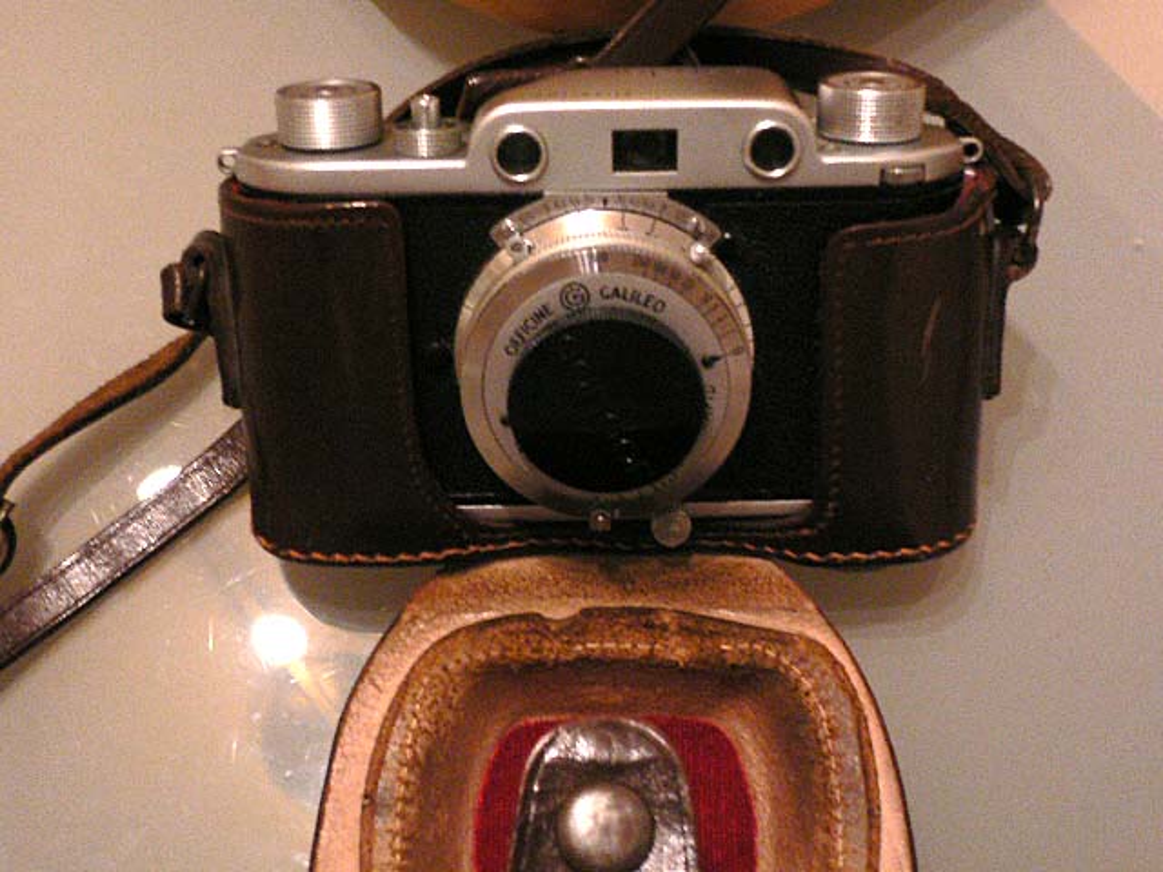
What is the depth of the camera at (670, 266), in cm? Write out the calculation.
Edge pixels: (185, 266), (1033, 266)
Physical size ≈ 15.1 cm
Size in the image = 1033 - 185 = 848 px
Focal length ≈ 1710 px
Depth = focal length × physical size / size in the image = 1710 × 15.1 / 848 = 30.4 cm
